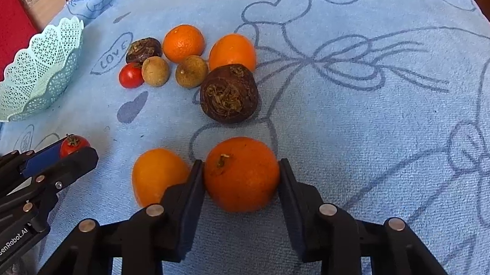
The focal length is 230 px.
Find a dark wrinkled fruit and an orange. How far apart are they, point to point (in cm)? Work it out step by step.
Dark wrinkled fruit: at (229, 93), depth ≈ 14.4 cm
Orange: at (240, 168), depth ≈ 10.2 cm
Difference across the image ≈ 3.6 cm
Depth difference = 14.4 - 10.2 = 4.2 cm
Straight-line distance = √(difference across the image² + depth difference²) = √(3.6² + 4.2²) = 5.5 cm
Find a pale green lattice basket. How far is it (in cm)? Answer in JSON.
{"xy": [41, 70], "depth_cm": 31.2}
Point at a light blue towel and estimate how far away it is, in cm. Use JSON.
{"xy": [398, 104], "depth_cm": 13.2}
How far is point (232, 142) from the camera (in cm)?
11.7
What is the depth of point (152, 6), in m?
0.335
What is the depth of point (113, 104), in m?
0.213
